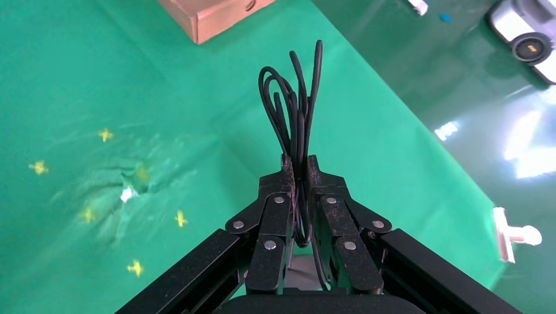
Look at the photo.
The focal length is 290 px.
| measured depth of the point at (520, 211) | 482 mm |
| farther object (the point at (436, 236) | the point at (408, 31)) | the point at (408, 31) |
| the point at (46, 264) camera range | 265 mm |
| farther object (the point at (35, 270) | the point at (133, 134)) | the point at (133, 134) |
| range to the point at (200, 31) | 360 mm |
